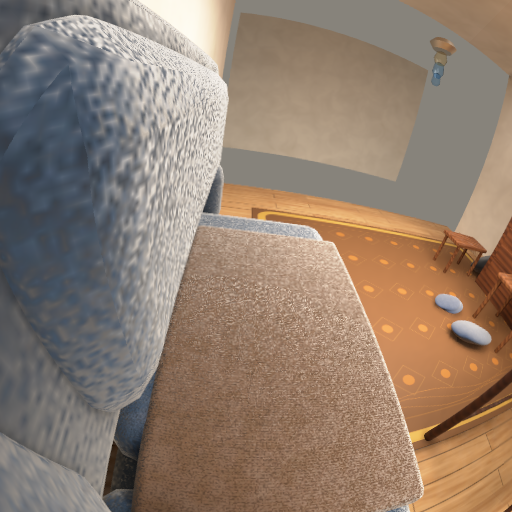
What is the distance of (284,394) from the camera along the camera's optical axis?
18.65 inches

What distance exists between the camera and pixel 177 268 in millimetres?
332

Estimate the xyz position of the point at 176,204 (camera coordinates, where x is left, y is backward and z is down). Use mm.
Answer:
(87, -277, -57)

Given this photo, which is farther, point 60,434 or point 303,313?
point 303,313

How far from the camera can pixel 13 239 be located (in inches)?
3.53

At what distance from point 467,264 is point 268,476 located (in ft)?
11.15

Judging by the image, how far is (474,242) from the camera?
2.15 m

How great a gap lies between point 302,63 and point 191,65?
485.3 cm

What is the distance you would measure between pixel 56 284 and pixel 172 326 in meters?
0.48

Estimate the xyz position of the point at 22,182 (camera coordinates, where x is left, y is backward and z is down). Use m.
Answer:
(0.106, -0.083, -0.033)

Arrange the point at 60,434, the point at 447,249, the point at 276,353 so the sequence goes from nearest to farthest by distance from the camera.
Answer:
the point at 60,434 < the point at 276,353 < the point at 447,249

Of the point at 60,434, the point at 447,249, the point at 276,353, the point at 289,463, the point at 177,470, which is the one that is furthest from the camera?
the point at 447,249

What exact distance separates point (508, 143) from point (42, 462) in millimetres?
4391

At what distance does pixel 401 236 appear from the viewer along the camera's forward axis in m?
2.73

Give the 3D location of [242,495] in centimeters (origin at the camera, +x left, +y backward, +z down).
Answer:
(2.2, -29.9, 38.5)

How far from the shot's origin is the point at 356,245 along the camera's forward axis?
2.35 m

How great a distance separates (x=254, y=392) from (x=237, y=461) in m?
0.15

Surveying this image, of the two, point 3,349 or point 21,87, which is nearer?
point 21,87

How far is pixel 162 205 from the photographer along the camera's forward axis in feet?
0.72

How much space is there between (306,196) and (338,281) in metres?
2.57

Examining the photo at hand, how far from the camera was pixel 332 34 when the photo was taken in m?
3.46

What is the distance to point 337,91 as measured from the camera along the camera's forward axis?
4139 millimetres

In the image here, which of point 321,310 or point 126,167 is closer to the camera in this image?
point 126,167
